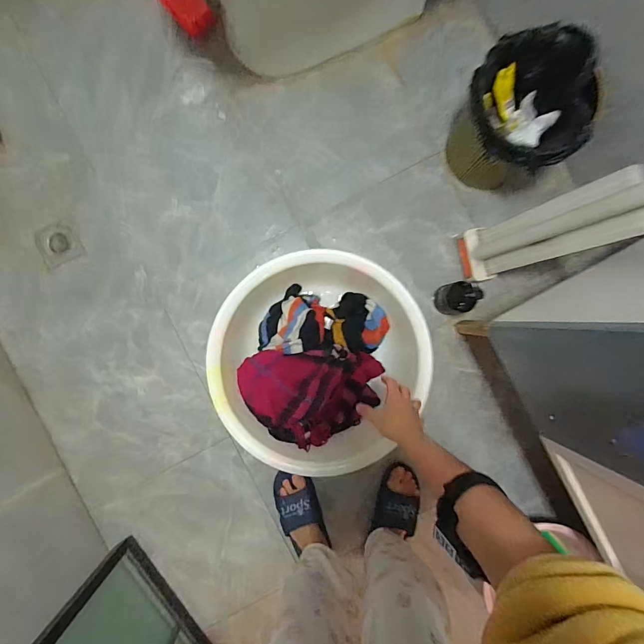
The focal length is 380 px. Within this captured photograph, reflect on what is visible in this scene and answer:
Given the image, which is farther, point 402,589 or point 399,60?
point 399,60

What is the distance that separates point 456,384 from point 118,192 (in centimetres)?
95.5

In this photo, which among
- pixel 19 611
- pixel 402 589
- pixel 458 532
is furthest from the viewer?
pixel 19 611

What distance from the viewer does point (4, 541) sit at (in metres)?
0.716

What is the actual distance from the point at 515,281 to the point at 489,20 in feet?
2.072

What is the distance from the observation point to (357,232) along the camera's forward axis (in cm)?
96.4

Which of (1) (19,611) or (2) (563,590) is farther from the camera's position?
(1) (19,611)

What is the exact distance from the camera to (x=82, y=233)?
93.2 centimetres

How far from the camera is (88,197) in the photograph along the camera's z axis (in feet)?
3.057

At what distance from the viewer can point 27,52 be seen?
0.897 m

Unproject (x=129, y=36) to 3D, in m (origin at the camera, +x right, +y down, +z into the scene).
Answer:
(-0.464, -0.686, 0.921)

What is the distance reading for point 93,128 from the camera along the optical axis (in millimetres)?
930

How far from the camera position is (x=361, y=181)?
3.161ft

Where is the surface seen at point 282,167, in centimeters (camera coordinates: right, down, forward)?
(-9.6, -37.8, 94.1)

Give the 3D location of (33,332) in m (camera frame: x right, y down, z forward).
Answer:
(-0.681, 0.024, 0.903)

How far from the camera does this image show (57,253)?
3.034 ft

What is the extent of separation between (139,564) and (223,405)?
44.0cm

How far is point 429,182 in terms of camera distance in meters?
0.957

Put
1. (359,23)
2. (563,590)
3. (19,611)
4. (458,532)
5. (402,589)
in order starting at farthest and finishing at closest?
(359,23) → (19,611) → (402,589) → (458,532) → (563,590)

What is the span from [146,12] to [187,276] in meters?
0.630

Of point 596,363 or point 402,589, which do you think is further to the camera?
point 402,589

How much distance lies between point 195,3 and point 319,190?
0.494 meters

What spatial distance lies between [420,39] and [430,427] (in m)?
0.959
